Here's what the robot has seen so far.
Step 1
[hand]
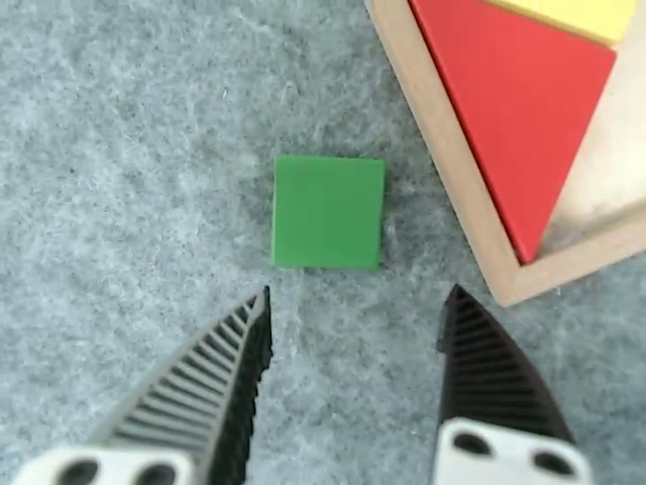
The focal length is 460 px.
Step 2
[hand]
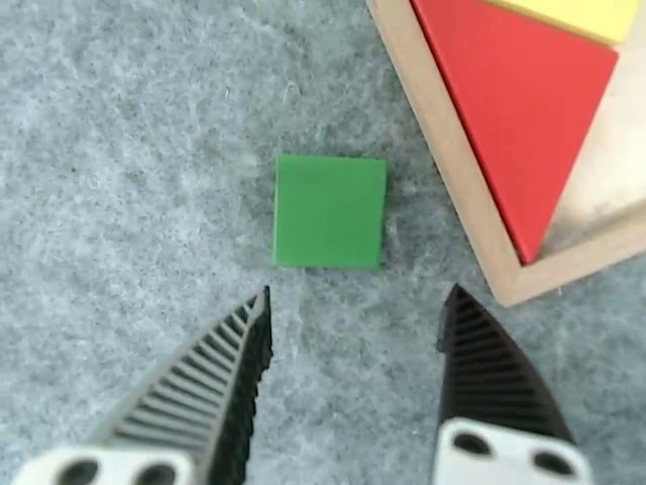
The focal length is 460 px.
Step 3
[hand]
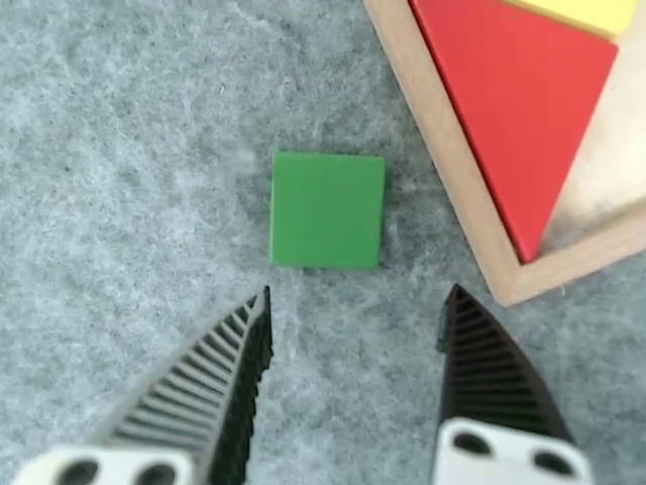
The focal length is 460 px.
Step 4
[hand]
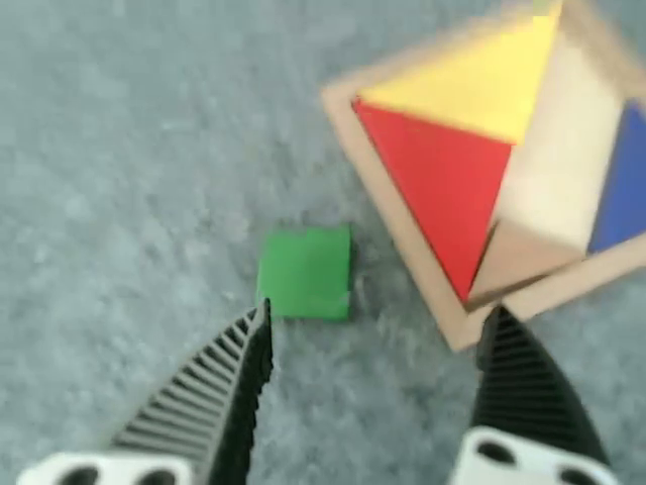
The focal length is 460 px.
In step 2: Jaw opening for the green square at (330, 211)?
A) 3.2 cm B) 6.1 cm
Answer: A
